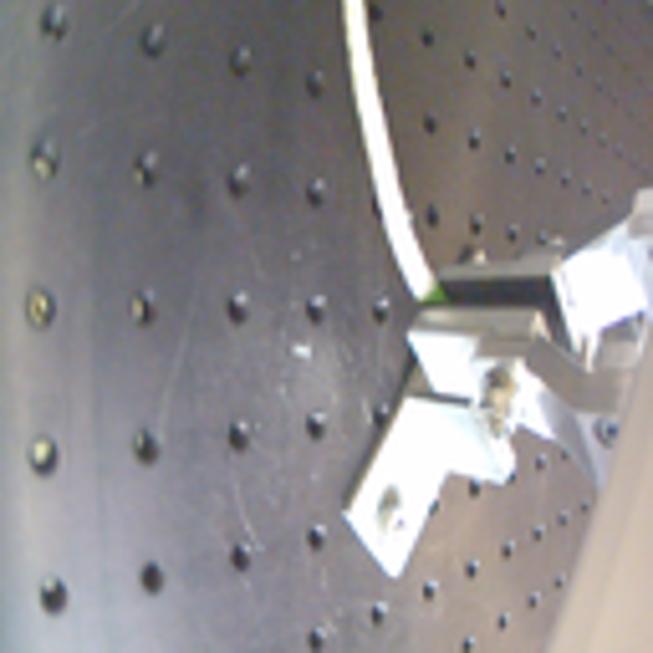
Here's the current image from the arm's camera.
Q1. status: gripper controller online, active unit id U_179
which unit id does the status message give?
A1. U_179

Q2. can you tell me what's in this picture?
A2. a blurry view of a dark metal surface with rows of holes, with shiny metal brackets on the right and a white cable running down to them.

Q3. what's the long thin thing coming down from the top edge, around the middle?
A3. a white cable

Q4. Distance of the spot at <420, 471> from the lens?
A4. 17 cm

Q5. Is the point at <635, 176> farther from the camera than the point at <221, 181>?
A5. Yes

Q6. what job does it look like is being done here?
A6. it looks like something is being done with a cable at a metal bracket, though the exact task isn't clear.

